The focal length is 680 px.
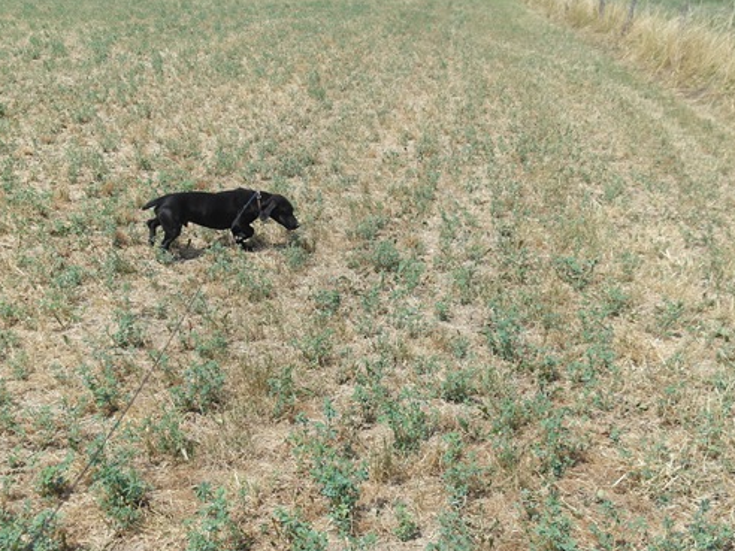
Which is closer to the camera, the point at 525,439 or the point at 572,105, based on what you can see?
the point at 525,439

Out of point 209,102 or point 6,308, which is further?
point 209,102

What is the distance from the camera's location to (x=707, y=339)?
16.7 feet

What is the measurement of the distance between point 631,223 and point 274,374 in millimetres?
4580

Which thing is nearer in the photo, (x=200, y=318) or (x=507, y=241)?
(x=200, y=318)

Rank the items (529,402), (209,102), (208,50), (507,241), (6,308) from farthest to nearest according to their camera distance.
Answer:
(208,50), (209,102), (507,241), (6,308), (529,402)

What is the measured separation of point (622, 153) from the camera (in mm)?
9589

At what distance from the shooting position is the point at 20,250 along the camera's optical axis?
19.4 feet

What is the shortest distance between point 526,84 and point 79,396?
11.8m

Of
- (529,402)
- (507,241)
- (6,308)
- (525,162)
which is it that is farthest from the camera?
(525,162)

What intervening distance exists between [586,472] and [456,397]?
0.87 metres

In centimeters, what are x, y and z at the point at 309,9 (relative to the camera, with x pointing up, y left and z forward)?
(1080, 236, 2720)

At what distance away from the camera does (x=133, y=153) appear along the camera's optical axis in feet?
28.3

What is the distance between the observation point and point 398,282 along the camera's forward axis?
19.3 ft

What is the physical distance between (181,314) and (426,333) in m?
1.88

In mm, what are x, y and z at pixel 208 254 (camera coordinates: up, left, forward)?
(196, 1490, 6229)

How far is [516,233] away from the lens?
22.4ft

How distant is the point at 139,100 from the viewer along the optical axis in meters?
11.1

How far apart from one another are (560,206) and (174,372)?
487 centimetres

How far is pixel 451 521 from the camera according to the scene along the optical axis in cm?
320

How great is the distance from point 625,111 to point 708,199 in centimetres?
429

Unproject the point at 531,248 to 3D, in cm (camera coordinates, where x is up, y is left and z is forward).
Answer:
(26, -155, 657)

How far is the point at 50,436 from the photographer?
12.2 ft
